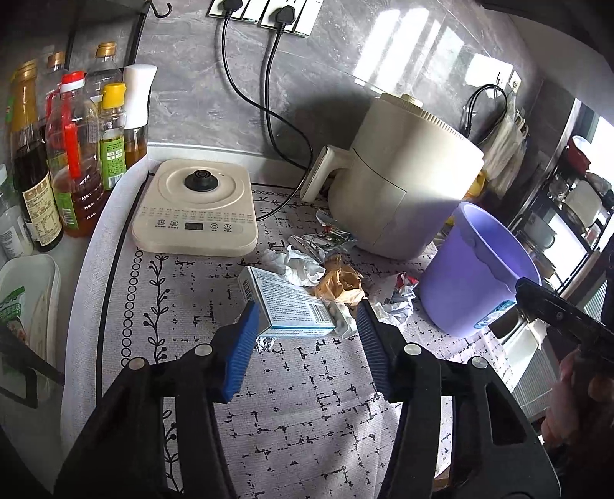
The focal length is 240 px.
### How far would I have to move to get from pixel (296, 183) to the pale blue box seen at (286, 303) in a straight line? Tell me briefly.
33.2 cm or so.

### how far past pixel (234, 298) is pixel (490, 336), depth-wise
Tell me briefly.
Depth difference is 9.5 cm.

### Need the closer of pixel (500, 314) and the pale blue box seen at (286, 303) to the camera. Tell me briefly.
It looks like the pale blue box seen at (286, 303) is nearer.

### closer one? pixel (296, 183) / pixel (201, 363)
Tell me briefly.
That would be pixel (201, 363).

### Calculate the distance from pixel (234, 298) to pixel (201, 363). Tell me briefly.
roughly 19.4 cm

